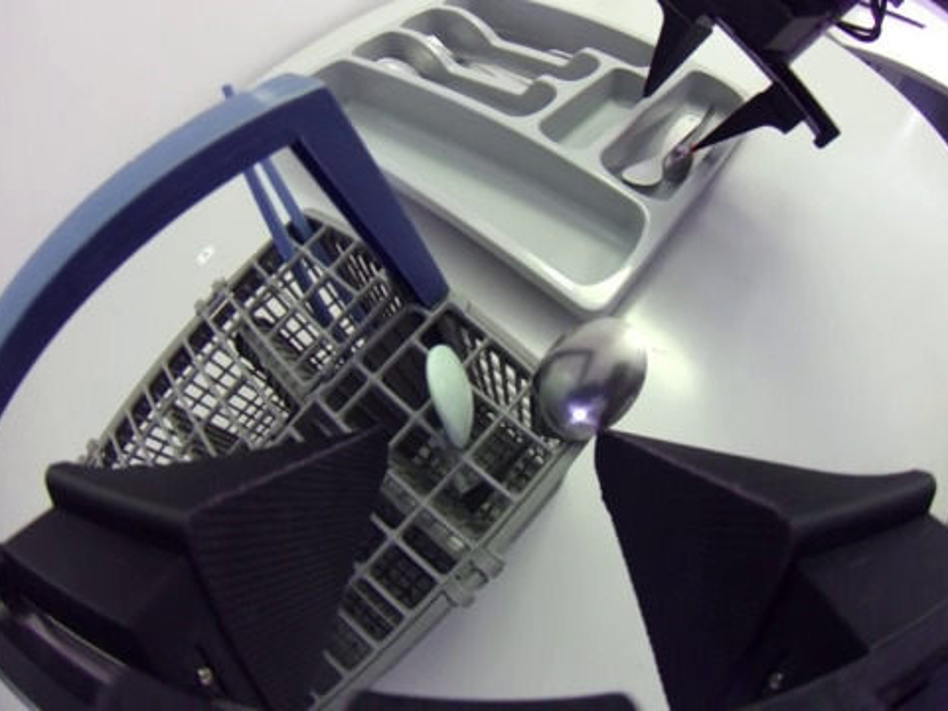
Question: Suppose a detector swapped the horizontal pixel positions of the metal spoon seen at (591, 376) and the white plastic spoon seen at (447, 395), with x growing rightward. Would the x-value it gives the metal spoon seen at (591, 376) be too large or too small?
Answer: too small

Question: To approach the metal spoon seen at (591, 376) from the side away from the white plastic spoon seen at (447, 395), do I come in from the left or right, in the camera view?
Answer: right

Question: If this photo were placed immediately to the left of another photo, would the grey cutlery basket seen at (234, 356) be closer to the join than to this photo's outer edge?
Answer: no

Question: Compared with the left side of the image, does the right side show more or less of the grey cutlery basket seen at (234, 356)?
Answer: less

